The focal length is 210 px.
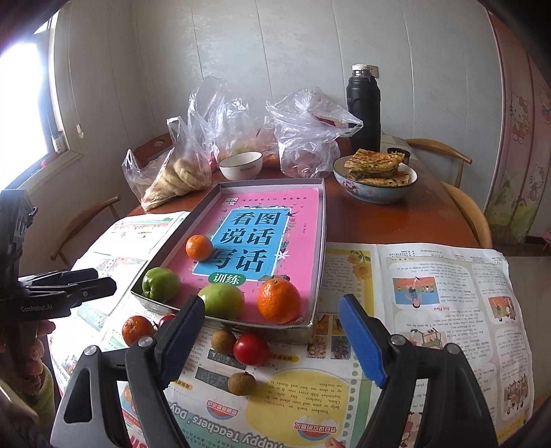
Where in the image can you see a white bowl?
[240, 164]

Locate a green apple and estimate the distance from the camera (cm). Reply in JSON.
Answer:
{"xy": [222, 301], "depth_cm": 19.1}

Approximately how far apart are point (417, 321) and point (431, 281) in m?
0.064

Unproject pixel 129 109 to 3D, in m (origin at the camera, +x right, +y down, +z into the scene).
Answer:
(-0.916, -0.835, 0.915)

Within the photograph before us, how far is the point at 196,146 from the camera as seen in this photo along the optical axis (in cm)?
45.8

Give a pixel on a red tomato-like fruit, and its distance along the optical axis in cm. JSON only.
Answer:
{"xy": [251, 348], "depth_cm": 16.7}

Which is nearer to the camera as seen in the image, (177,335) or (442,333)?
(177,335)

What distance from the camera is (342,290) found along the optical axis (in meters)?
0.234

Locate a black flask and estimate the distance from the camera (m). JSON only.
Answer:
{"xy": [363, 110], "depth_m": 0.466}

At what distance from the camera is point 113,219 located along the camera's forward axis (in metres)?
0.907

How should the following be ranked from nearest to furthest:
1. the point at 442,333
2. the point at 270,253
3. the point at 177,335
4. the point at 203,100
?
1. the point at 177,335
2. the point at 442,333
3. the point at 270,253
4. the point at 203,100

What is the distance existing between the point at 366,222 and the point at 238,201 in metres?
0.248

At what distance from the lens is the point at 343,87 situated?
0.841m

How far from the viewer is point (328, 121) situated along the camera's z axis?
42.2 cm

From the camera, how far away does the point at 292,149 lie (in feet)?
1.425

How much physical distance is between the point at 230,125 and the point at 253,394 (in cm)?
55.6

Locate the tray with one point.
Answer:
[322, 241]

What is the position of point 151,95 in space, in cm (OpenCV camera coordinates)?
(-83.2, -98.1, 100.2)

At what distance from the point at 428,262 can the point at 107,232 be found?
2.336 ft

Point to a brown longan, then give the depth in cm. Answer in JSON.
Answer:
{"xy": [222, 340], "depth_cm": 17.8}

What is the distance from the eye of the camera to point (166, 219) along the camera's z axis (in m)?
0.437

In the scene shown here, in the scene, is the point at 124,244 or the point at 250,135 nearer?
the point at 124,244

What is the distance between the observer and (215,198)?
431 millimetres
